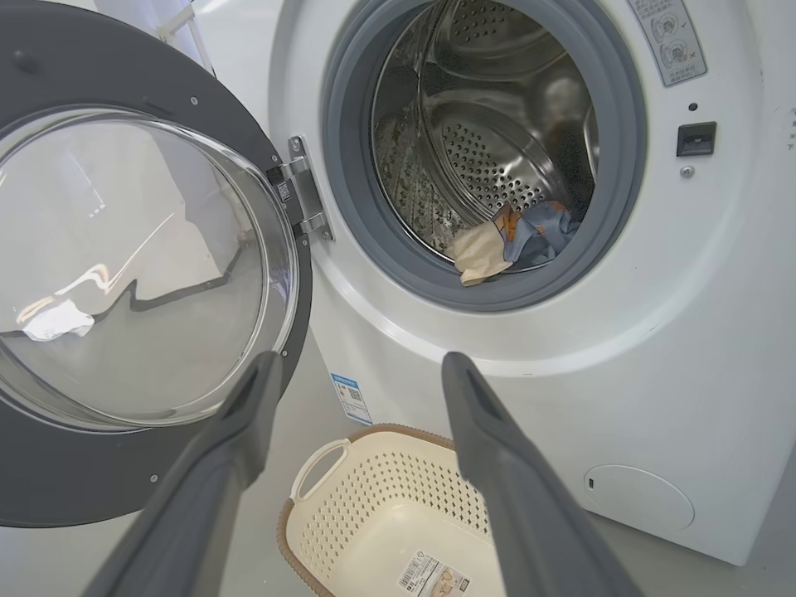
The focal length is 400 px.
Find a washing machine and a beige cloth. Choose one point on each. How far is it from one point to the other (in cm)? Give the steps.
Washing machine: pixel (107, 214), depth ≈ 34.8 cm
Beige cloth: pixel (479, 241), depth ≈ 50.7 cm
Gap in the image plane ≈ 37.7 cm
Depth gap = 50.7 - 34.8 = 15.9 cm
Straight-line distance = sqrt(gap in the image plane^2 + depth gap^2) = sqrt(37.7^2 + 15.9^2) = 40.9 cm
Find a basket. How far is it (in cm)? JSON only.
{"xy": [384, 531], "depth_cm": 54.5}
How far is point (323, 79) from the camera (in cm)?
41.7
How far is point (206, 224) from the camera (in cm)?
41.6
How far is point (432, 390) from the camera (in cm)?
53.5
